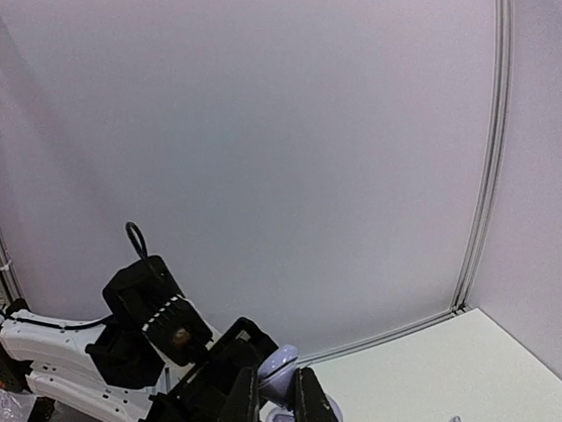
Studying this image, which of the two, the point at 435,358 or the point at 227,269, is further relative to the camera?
the point at 435,358

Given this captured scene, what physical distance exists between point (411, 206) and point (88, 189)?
1.983 ft

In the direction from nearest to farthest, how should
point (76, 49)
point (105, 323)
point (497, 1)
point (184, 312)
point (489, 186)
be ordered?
point (184, 312) → point (105, 323) → point (76, 49) → point (497, 1) → point (489, 186)

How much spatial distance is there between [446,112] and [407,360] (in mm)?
525

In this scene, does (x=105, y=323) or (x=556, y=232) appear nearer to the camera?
(x=105, y=323)

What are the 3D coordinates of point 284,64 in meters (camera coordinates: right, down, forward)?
(0.005, -0.225, 0.497)

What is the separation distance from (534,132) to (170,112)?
2.350ft

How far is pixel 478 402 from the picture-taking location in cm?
53.1

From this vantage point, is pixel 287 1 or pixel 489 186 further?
pixel 489 186

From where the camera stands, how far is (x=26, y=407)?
1.463ft

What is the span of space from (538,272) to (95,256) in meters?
0.892

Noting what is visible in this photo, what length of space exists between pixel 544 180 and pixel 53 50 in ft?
3.029

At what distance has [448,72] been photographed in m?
0.592

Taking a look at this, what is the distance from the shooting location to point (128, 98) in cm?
44.6

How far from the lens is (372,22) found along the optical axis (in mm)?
511

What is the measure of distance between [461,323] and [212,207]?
666mm

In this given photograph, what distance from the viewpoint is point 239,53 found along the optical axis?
47.0 cm

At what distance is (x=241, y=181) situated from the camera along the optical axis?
0.548 m

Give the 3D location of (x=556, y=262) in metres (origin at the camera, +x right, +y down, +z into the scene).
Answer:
(0.586, 0.113, 0.565)

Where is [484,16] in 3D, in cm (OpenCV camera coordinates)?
(44.2, -41.4, 57.0)

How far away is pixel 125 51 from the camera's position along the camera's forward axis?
0.419 m

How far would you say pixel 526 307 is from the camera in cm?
64.6

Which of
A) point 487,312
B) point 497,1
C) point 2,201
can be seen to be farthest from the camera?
point 487,312
